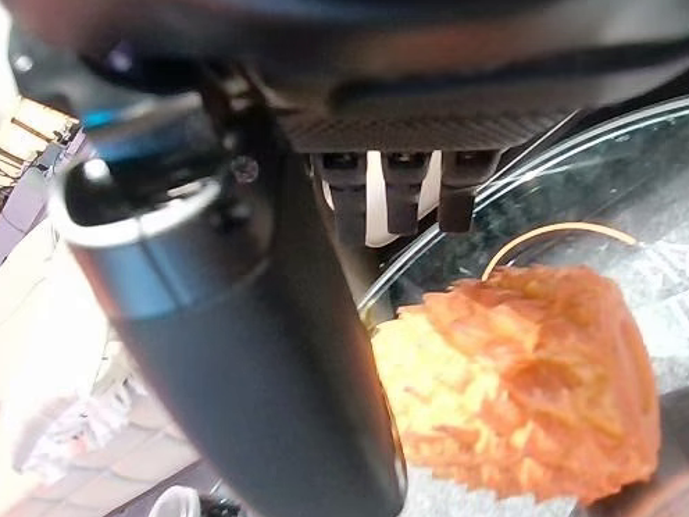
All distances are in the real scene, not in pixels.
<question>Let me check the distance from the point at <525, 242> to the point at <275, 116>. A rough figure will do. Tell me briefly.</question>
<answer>Somewhere around 24 cm.</answer>
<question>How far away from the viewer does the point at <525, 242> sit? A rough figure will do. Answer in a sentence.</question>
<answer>Its depth is about 26 cm.</answer>
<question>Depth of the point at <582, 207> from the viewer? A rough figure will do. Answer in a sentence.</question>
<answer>It's about 24 cm away.</answer>
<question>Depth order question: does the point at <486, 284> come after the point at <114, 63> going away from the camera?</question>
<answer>yes</answer>
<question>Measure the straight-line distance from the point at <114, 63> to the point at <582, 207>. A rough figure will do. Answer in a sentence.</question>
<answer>That's roughly 26 cm.</answer>
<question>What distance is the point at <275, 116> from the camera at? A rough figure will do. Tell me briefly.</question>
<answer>Estimated at 6 cm.</answer>
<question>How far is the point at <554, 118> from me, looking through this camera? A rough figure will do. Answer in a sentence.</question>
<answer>I'd estimate 6 cm.</answer>
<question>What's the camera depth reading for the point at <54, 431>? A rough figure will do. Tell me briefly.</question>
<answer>70 cm from the camera.</answer>
